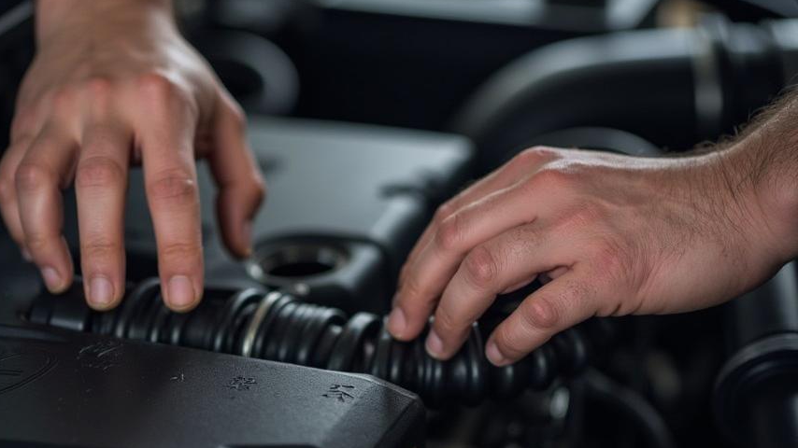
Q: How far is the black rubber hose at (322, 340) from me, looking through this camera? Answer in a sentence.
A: The depth of the black rubber hose at (322, 340) is 39.2 inches.
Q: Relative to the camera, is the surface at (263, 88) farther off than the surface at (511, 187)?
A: yes
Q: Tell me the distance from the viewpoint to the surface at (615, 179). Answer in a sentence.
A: In camera coordinates, the surface at (615, 179) has a depth of 39.6 inches.
